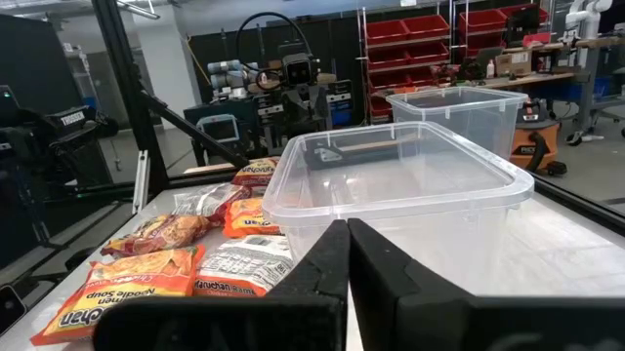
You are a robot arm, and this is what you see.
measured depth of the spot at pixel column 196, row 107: 2678 mm
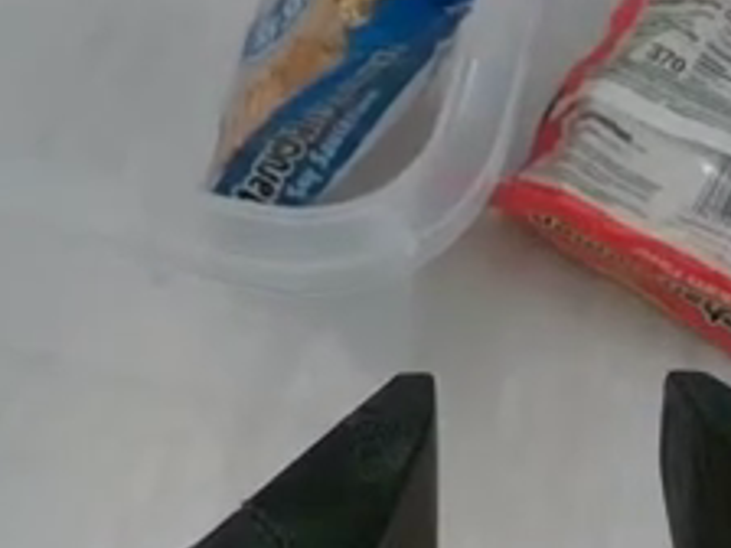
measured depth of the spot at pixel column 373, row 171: 338 mm
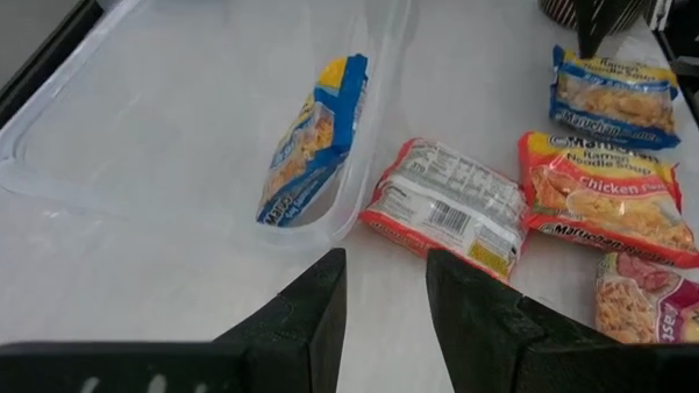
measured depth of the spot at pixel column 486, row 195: 315 mm
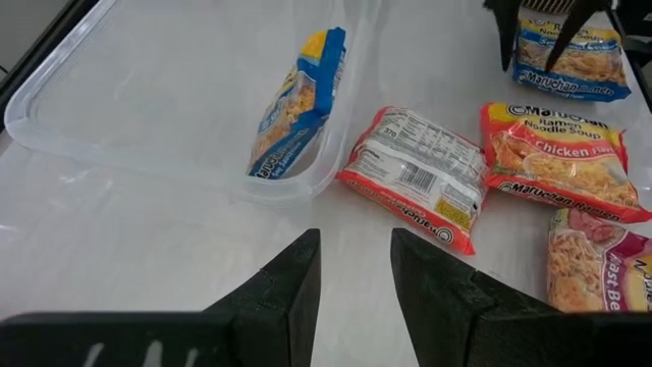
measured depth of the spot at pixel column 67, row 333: 35 mm
